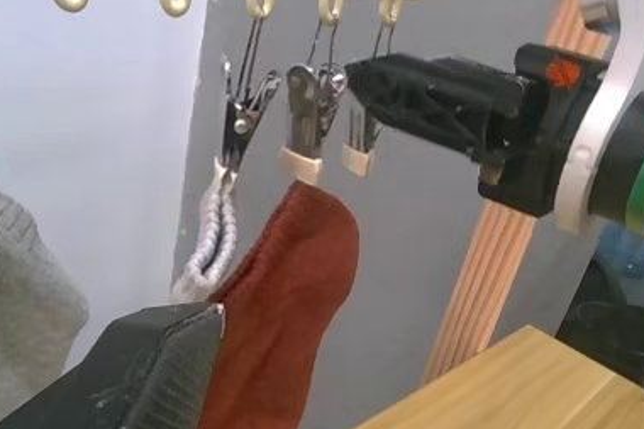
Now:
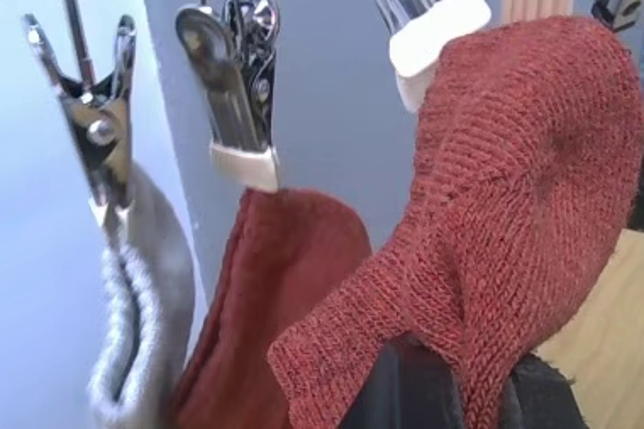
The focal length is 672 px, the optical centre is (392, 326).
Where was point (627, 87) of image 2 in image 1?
moved
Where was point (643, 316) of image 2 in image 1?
[555, 412]
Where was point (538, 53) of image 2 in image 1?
moved
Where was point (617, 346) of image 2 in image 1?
out of view
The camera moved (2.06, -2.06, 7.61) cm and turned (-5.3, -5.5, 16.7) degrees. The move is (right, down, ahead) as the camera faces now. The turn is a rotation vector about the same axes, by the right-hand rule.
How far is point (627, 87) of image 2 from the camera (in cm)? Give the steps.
Same point in image 1: it moved, so can't triangulate
Estimated depth ≈ 9.6 cm
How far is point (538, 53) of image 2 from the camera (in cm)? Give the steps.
Same point in image 1: it moved, so can't triangulate
Estimated depth ≈ 9.4 cm
